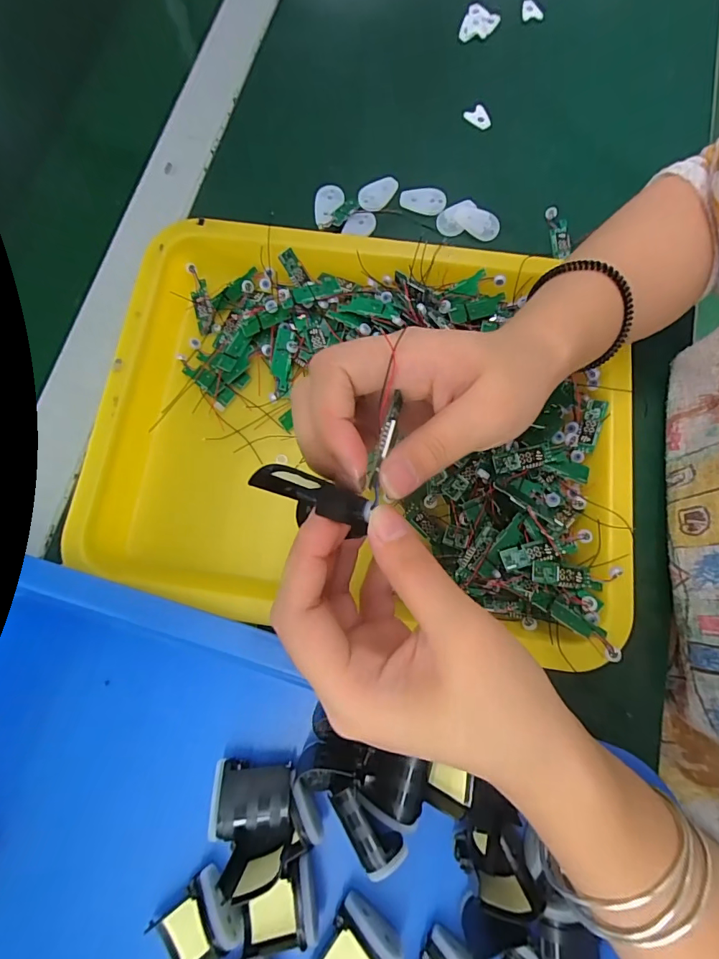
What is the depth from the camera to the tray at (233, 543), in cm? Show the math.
Edge pixels: (89, 436), (629, 436)
True span across the line of sight ≈ 35.1 cm
Span in pixels = 629 − 89 = 540 px
Focal length ≈ 430 px
Depth = focal length × true span ÷ span in pixels = 430 × 35.1 ÷ 540 = 27.9 cm
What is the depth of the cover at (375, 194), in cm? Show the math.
Edge pixels: (357, 194), (395, 194)
True span across the line of sight ≈ 3.0 cm
Span in pixels = 395 − 357 = 38 px
Depth = focal length × true span ÷ span in pixels = 430 × 3.0 ÷ 38 = 33.9 cm
